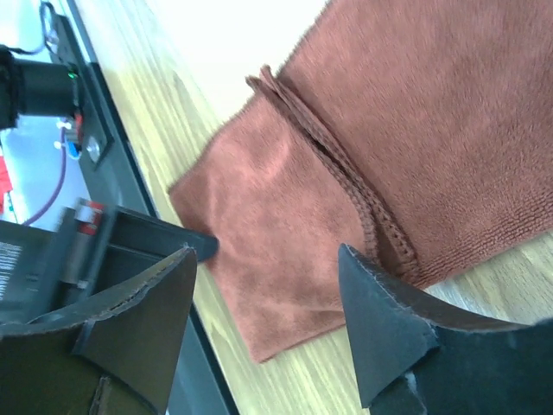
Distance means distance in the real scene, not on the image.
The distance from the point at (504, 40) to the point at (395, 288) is 0.104 m.
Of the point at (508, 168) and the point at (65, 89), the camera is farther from the point at (65, 89).
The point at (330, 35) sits 0.177 m from the camera.
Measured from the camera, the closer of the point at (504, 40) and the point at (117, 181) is the point at (504, 40).
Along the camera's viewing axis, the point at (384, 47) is 0.157 m out.
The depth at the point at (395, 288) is 0.094 m.
